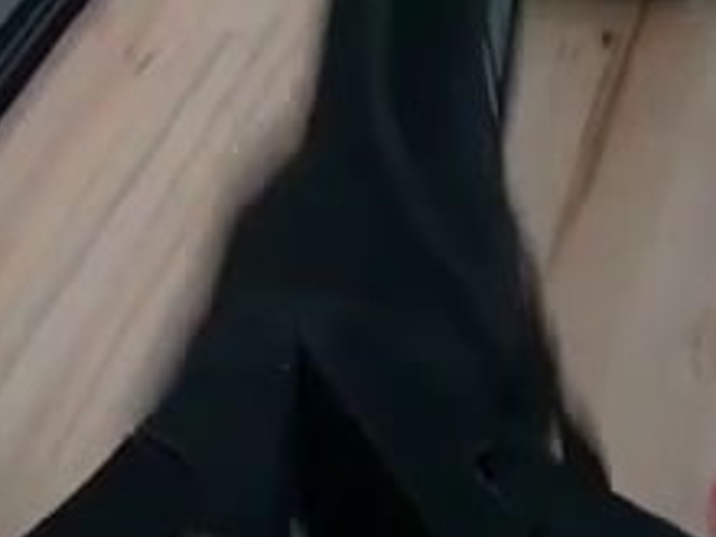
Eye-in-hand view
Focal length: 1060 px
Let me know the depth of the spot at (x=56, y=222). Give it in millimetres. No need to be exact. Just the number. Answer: 641
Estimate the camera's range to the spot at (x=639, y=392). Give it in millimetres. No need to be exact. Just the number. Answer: 512
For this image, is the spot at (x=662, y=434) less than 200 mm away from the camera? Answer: No
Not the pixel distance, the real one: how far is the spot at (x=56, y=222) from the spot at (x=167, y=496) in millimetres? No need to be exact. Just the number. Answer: 602
